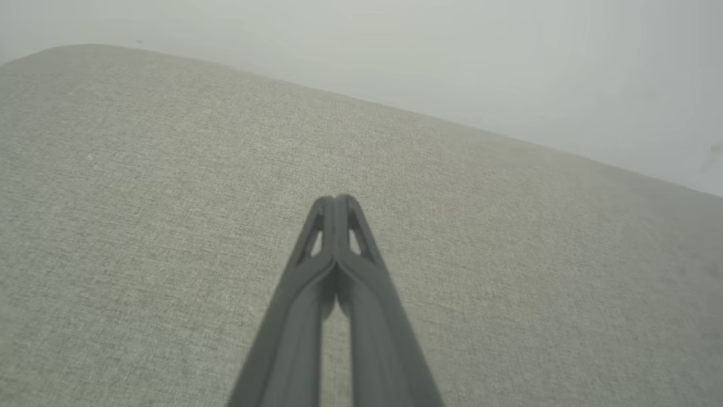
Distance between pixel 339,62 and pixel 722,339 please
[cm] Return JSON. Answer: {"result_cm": 59.8}
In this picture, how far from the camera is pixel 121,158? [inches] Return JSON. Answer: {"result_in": 10.4}
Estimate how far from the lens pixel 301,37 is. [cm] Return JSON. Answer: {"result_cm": 61.7}
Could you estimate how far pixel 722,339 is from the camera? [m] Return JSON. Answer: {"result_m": 0.280}
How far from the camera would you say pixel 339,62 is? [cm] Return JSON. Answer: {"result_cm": 63.9}
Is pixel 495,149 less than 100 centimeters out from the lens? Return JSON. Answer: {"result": true}
